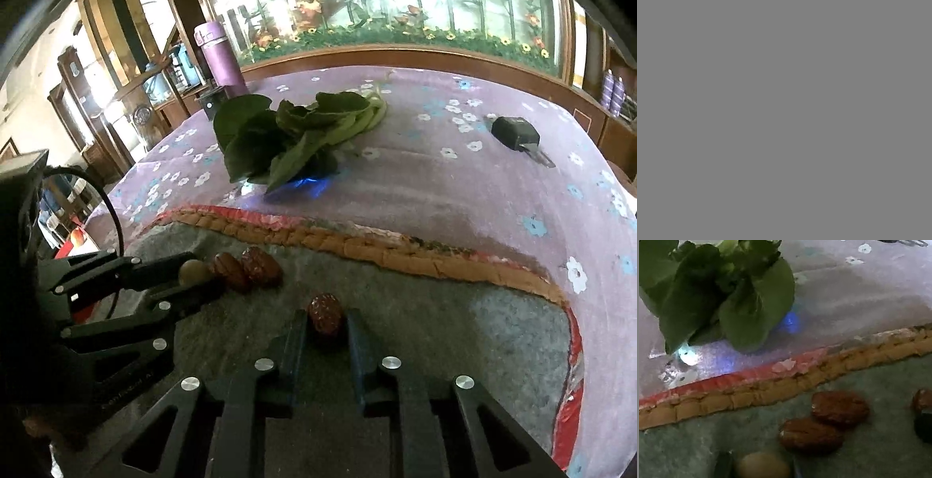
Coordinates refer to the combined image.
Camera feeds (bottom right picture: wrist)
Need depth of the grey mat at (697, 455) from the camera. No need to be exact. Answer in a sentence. The photo places the grey mat at (697, 455) at a depth of 5in.
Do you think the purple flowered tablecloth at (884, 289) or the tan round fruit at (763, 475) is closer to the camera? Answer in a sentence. Of the purple flowered tablecloth at (884, 289) and the tan round fruit at (763, 475), the lower depth value goes to the tan round fruit.
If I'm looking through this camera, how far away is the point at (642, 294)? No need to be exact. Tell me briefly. The point at (642, 294) sits 6in from the camera.
